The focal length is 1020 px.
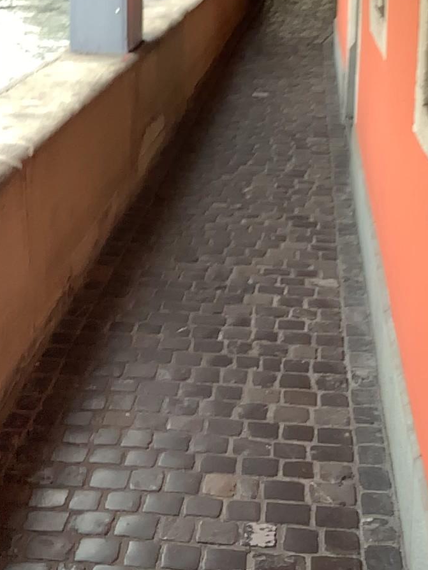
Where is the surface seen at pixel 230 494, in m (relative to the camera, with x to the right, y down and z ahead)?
(0.04, 0.51, 2.62)

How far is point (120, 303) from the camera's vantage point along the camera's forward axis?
12.2 ft

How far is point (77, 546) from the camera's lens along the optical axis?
2.42 meters

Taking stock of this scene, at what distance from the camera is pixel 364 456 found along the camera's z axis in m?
2.79

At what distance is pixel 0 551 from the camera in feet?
7.88

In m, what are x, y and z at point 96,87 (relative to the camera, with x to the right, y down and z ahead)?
(-0.48, -0.79, 4.07)

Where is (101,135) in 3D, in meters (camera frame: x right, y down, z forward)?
(-0.46, -0.61, 4.16)

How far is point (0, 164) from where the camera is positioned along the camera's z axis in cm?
298

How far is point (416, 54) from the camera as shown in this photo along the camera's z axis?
8.23 feet

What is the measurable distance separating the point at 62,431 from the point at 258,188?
7.54ft

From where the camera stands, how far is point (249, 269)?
400cm

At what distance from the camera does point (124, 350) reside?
3.35 metres

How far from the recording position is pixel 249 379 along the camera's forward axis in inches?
125
